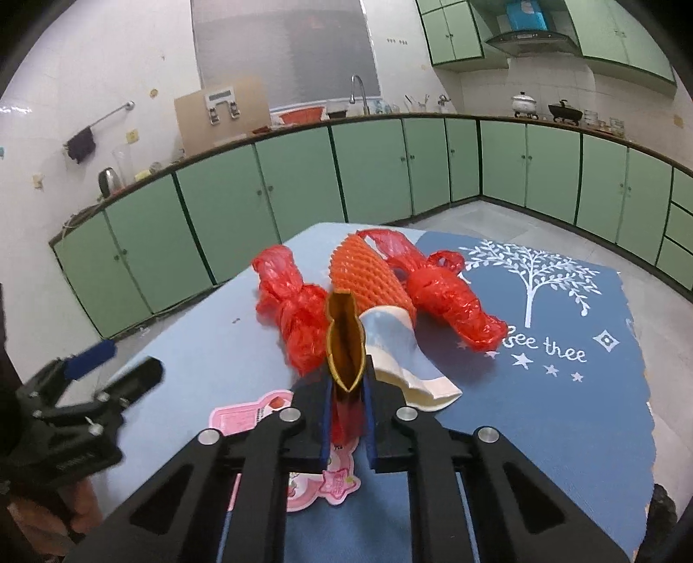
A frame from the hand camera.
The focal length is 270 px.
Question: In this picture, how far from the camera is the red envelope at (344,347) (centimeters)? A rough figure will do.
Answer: Somewhere near 13 cm.

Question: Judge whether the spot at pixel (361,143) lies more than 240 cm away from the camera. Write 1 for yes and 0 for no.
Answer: 0

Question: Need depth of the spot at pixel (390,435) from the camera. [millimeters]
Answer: The spot at pixel (390,435) sits about 73 mm away.

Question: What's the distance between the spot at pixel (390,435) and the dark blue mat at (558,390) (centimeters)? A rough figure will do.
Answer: approx 18 cm

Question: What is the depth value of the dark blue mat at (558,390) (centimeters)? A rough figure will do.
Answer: Roughly 15 cm from the viewpoint.

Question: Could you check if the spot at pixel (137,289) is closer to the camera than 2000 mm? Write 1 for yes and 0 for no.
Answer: 1

